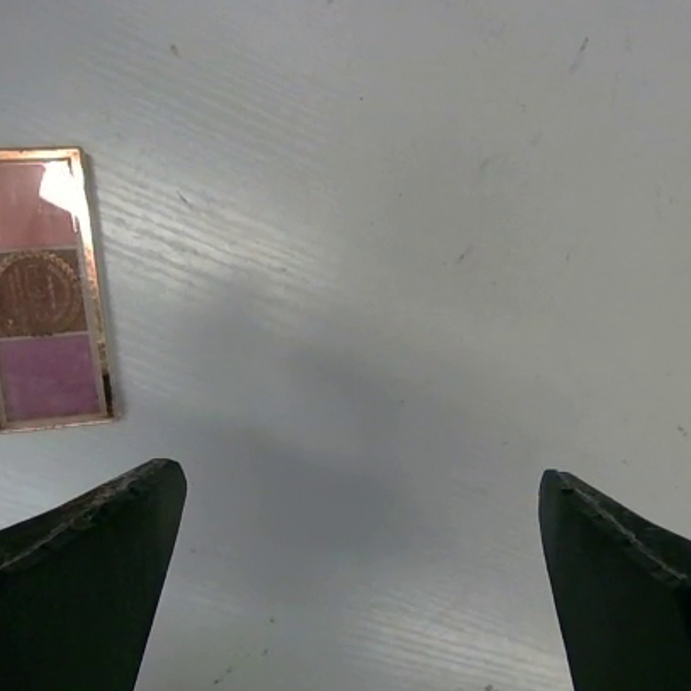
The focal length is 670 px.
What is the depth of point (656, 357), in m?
0.320
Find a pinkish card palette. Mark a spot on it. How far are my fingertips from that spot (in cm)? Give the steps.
Where the fingertips would meet: pixel (356, 479), depth ≈ 14.9 cm
Pinkish card palette: pixel (31, 291), depth ≈ 25.0 cm
Ahead = object depth - fingertip depth = 25.0 - 14.9 = 10.1 cm
Right of the fingertips ≈ -12.7 cm
Down from the fingertips ≈ -6.0 cm
Distance = sqrt(ahead^2 + right^2 + down^2) = sqrt(10.1^2 + (-12.7)^2 + (-6.0)^2) = 17.3 cm
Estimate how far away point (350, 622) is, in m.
0.308
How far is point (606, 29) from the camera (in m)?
0.289
